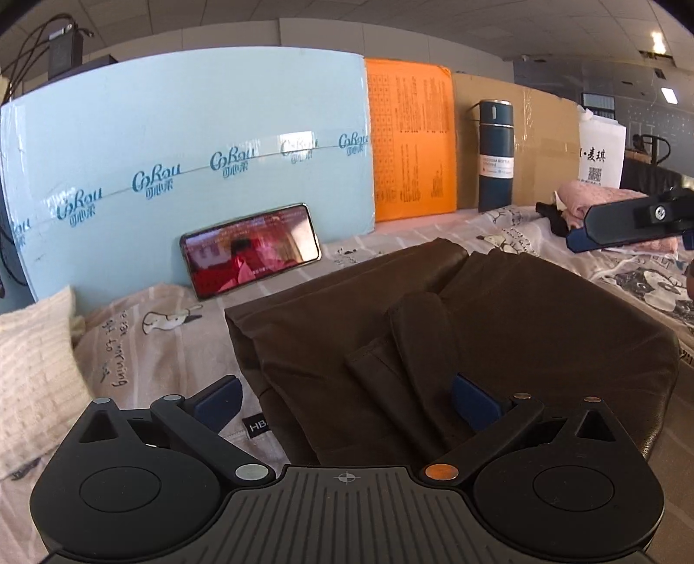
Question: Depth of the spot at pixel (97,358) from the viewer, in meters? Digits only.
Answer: 0.216

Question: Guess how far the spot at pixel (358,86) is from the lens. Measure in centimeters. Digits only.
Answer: 38.5

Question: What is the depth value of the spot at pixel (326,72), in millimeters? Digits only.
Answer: 347

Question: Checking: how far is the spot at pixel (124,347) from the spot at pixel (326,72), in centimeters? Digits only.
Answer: 39.2

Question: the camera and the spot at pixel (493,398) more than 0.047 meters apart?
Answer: Yes.

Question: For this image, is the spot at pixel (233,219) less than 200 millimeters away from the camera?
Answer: No.

